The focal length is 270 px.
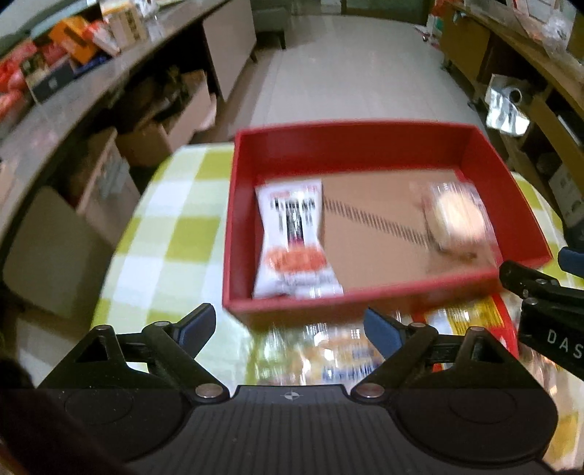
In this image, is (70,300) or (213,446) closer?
(213,446)

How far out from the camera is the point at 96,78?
294mm

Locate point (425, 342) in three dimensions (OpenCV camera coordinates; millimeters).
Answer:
(46, 33, 81)

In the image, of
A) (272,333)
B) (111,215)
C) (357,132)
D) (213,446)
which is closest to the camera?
(213,446)

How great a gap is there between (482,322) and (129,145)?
64.9cm

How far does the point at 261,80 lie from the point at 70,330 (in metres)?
1.072

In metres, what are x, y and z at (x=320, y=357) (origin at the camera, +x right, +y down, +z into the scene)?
(0.024, 0.092, 0.215)

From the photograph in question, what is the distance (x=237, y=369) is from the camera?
215 mm

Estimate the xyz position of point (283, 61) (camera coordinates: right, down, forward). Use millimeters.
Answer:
(-37, -853, 1049)

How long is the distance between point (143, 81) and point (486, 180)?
2.246ft

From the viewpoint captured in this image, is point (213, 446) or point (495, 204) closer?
point (213, 446)

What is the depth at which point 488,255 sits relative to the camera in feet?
0.789

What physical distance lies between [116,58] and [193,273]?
0.442 metres

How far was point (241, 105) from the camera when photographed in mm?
867

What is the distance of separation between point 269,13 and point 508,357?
1408 millimetres

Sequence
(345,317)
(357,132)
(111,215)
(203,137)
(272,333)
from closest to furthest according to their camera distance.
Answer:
(345,317) → (272,333) → (357,132) → (111,215) → (203,137)

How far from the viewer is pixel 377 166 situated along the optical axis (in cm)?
31.3

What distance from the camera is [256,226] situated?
27.4 cm

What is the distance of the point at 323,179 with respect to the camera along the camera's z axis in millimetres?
305

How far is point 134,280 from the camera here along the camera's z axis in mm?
264

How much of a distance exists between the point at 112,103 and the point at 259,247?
305 mm

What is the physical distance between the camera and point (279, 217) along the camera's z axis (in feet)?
0.834

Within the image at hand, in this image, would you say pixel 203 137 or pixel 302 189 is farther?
pixel 203 137
